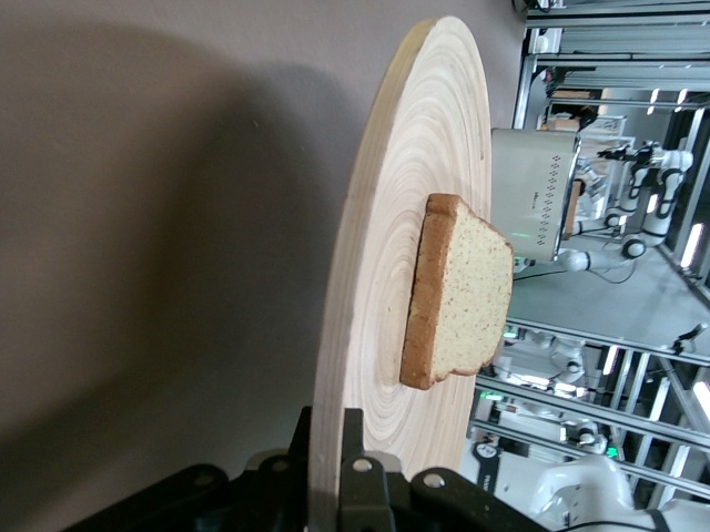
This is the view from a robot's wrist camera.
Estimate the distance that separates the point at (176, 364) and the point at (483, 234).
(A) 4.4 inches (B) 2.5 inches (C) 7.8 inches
C
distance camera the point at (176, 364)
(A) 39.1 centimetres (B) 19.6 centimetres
B
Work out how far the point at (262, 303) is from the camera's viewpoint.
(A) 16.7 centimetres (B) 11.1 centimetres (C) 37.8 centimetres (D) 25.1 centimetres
D
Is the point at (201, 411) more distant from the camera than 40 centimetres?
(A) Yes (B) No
B
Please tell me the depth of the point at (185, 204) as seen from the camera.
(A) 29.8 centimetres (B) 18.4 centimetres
B
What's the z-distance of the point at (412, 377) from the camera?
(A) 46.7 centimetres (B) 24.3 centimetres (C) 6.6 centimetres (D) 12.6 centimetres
B
